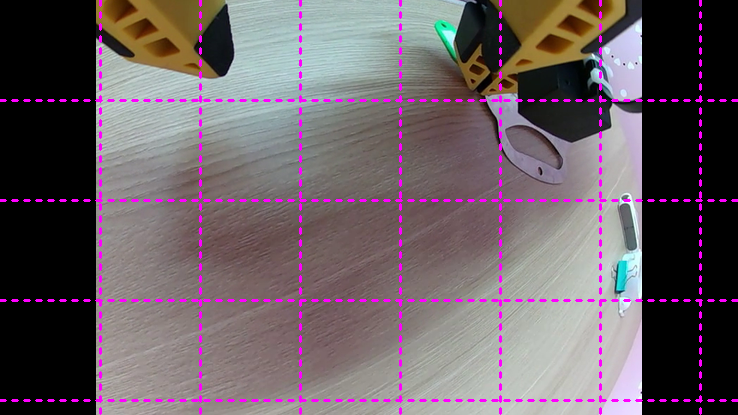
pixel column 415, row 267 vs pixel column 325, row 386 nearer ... pixel column 325, row 386
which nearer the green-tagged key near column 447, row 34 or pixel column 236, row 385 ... pixel column 236, row 385
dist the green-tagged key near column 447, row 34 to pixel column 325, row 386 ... 27.0 cm
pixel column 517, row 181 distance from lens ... 22.0 cm
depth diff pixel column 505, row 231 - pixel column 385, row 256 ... 4.6 cm
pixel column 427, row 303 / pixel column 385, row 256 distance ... 4.0 cm
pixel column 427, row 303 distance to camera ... 16.3 cm
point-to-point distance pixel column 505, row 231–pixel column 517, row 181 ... 4.8 cm
